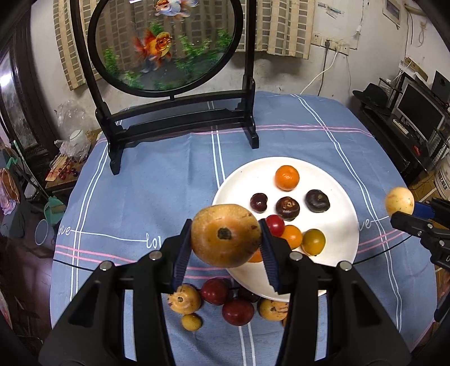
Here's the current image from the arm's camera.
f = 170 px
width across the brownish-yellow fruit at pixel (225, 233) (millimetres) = 43
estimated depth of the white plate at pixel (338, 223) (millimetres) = 255
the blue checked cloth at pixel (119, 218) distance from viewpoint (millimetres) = 276
